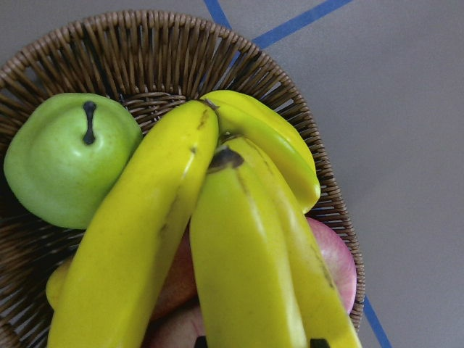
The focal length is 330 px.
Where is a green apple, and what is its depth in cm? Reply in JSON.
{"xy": [65, 156], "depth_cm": 14.5}
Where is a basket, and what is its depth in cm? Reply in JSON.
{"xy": [130, 43], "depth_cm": 20.8}
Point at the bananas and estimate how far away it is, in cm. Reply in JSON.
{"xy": [238, 246], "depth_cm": 13.3}
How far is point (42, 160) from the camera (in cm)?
14.9
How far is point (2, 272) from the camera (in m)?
0.186
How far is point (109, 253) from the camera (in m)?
0.145
